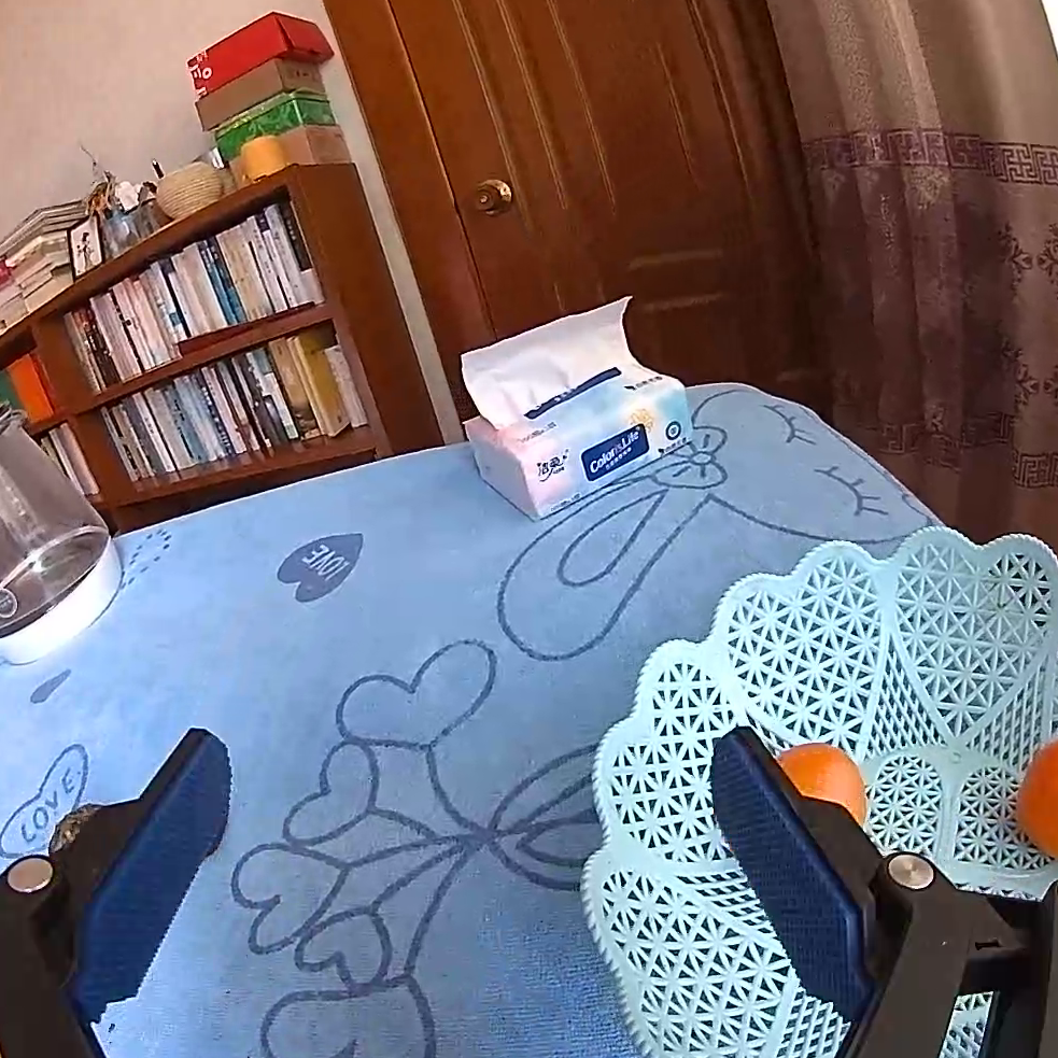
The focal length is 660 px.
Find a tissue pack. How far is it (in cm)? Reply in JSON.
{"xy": [569, 413], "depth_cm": 39.8}
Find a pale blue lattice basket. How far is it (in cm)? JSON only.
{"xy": [946, 657], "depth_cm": 19.5}
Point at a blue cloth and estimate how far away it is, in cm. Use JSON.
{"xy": [372, 1040], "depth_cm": 16.5}
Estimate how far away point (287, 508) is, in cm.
52.7
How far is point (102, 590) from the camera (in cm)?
48.2
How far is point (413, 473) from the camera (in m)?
0.52
